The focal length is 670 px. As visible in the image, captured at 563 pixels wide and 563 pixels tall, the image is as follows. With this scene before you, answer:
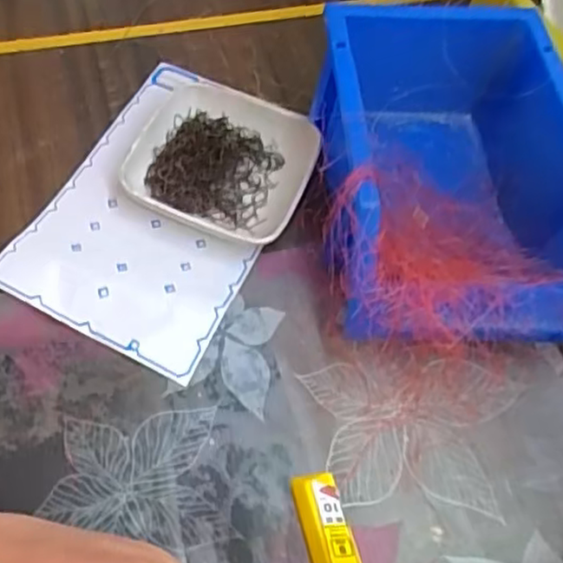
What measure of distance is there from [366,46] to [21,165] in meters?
0.21

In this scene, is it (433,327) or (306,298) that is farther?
(306,298)

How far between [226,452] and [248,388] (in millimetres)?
33

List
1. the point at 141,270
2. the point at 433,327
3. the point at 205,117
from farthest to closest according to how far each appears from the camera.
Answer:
the point at 205,117 → the point at 141,270 → the point at 433,327

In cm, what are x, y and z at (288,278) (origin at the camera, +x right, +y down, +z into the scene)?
(0.2, -0.3, 37.0)

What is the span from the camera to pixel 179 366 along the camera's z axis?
33.0 cm

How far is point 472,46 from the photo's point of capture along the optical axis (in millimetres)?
399

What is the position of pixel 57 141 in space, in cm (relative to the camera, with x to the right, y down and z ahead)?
(-13.7, -8.5, 38.9)

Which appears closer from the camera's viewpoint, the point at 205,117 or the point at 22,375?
the point at 22,375

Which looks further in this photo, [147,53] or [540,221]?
[147,53]

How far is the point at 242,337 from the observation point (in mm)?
347

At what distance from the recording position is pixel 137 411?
31.9 centimetres

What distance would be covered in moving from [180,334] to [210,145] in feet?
0.41

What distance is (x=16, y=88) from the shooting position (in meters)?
0.41

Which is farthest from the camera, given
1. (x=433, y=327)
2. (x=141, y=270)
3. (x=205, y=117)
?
(x=205, y=117)

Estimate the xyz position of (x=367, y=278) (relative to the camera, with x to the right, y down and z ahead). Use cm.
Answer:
(3.6, -0.2, 30.9)

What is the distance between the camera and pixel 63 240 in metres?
0.35

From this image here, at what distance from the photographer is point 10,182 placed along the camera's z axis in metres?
0.37

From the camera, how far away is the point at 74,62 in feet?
1.41

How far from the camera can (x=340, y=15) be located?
0.37 meters

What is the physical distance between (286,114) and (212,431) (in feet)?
0.65

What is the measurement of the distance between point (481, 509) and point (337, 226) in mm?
142

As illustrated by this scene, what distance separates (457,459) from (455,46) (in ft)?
0.74
